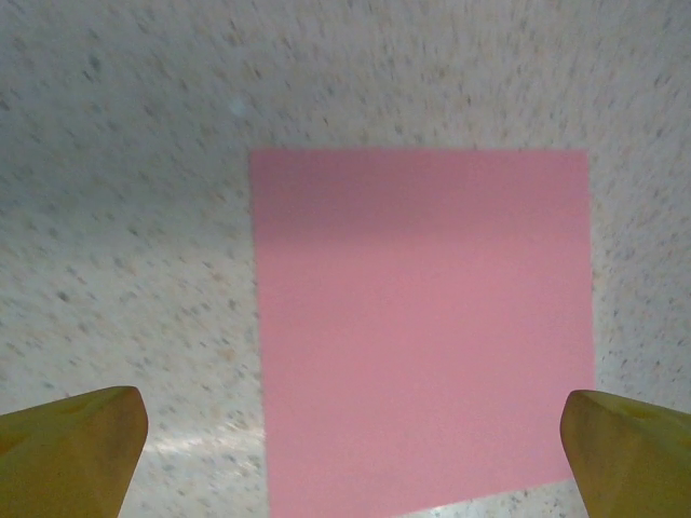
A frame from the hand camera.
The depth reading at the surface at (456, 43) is 22.6 centimetres.
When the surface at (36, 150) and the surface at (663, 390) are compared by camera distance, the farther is the surface at (663, 390).
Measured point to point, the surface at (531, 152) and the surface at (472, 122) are 4.0 centimetres apart.
